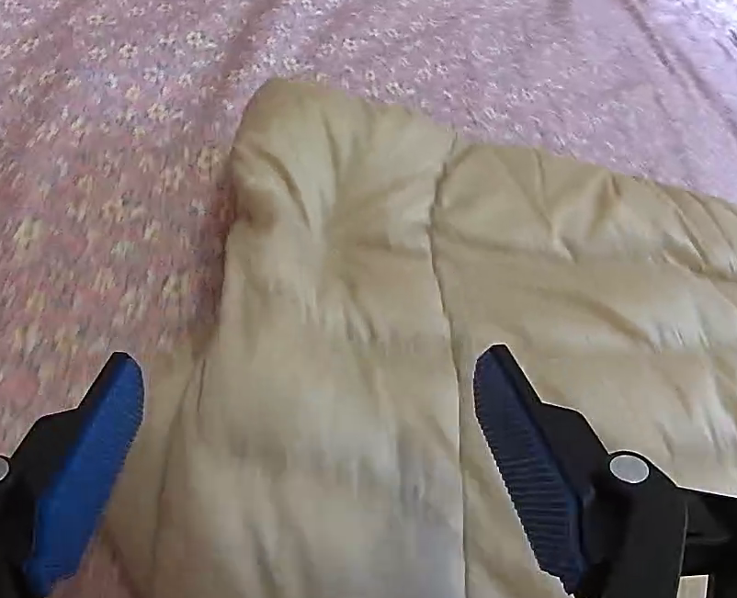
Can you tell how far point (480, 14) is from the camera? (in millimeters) 437 mm
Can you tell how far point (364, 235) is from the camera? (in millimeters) 188 mm
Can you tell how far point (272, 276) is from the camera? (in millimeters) 169 mm
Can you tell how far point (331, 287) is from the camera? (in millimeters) 174 mm
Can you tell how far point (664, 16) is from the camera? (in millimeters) 662 mm
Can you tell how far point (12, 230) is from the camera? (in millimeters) 203 mm
